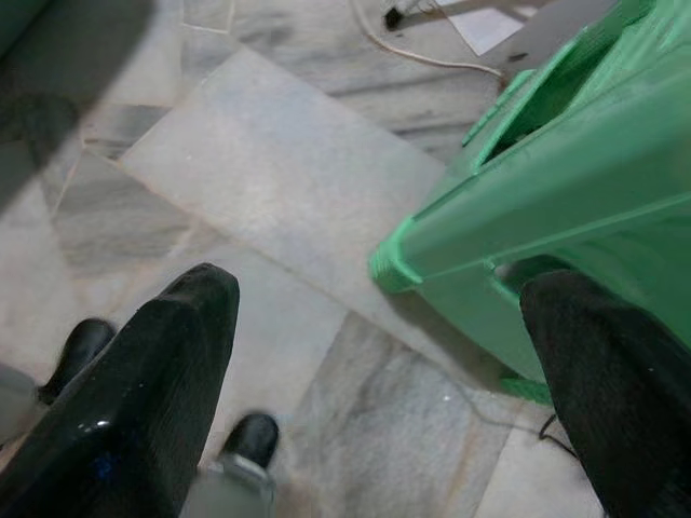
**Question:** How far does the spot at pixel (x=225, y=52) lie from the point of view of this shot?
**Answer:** Approximately 29.3 inches.

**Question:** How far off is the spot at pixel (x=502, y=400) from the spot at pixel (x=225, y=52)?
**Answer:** Estimated: 28.9 inches.

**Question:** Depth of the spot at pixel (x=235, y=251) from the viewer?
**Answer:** 27.0 inches or so.

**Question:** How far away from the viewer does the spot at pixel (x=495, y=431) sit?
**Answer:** I'd estimate 27.4 inches.

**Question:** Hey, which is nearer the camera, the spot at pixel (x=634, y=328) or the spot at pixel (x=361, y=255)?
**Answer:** The spot at pixel (x=634, y=328), I think.

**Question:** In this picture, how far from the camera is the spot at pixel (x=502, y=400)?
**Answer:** 27.7 inches.

